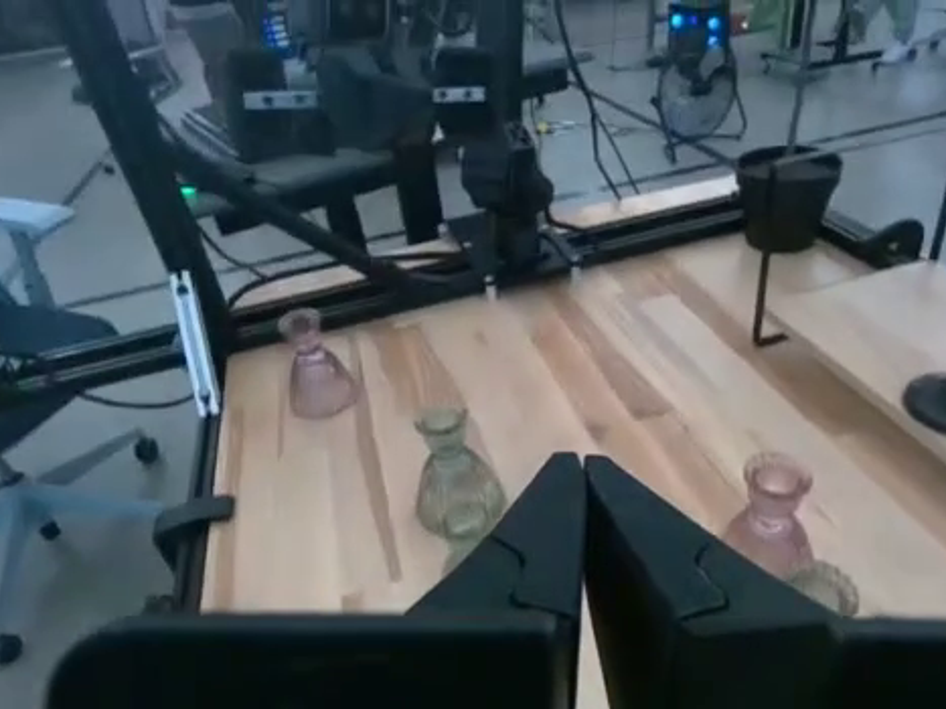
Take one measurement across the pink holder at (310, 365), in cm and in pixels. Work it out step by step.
Actual span ≈ 10.5 cm
Edges: (310, 309), (326, 417)
Span in the image = √((326 − 310)² + (417 − 309)²) = 109 px
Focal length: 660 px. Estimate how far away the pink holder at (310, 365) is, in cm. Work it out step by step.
Distance = focal length × actual span / span in the image = 660 × 10.5 / 109 = 63.6 cm
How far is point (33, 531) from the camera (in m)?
1.74
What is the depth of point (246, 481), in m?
0.57
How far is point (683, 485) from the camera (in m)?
0.51
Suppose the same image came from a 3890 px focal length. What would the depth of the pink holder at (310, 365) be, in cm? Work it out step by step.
Distance = focal length × actual span / span in the image = 3890 × 10.5 / 109 = 374.7 cm
